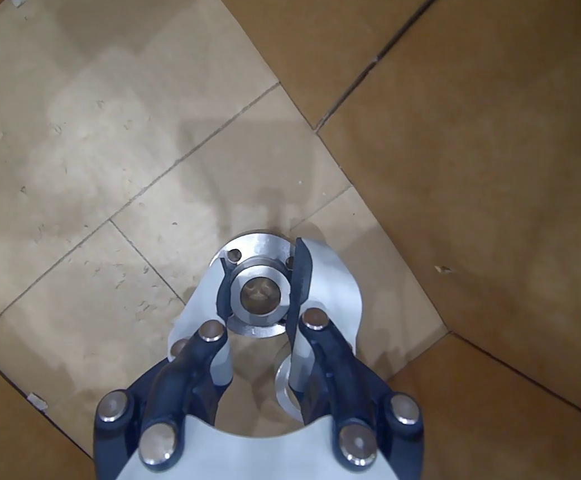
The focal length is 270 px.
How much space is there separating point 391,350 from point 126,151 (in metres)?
0.185

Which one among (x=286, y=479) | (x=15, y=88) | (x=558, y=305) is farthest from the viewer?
(x=15, y=88)

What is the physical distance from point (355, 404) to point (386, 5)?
0.097 m

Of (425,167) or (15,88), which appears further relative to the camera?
(15,88)

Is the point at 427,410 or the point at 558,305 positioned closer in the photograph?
the point at 558,305

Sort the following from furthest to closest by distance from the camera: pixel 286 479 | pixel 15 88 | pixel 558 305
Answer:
pixel 15 88 → pixel 558 305 → pixel 286 479

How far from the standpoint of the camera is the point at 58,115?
0.123 metres

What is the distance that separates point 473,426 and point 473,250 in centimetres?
9.3

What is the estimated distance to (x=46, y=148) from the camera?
0.406ft

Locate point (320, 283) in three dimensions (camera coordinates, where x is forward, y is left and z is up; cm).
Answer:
(9.9, -1.0, -1.7)

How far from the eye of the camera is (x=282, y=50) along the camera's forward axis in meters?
0.116

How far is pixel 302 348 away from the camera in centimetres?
8.4

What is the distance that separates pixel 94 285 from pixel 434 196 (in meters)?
0.165

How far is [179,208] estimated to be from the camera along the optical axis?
5.42 inches

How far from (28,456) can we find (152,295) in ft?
0.361

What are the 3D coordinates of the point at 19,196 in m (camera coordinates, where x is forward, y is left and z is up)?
(0.124, 0.139, 0.022)

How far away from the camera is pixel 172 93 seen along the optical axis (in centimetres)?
13.0

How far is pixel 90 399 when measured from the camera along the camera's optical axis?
0.143m

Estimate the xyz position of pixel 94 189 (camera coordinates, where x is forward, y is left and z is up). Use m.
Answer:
(0.130, 0.100, 0.025)

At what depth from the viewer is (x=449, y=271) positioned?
0.123 m

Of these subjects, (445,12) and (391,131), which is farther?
(391,131)

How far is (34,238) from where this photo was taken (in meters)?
0.128

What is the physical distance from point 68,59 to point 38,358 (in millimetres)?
160
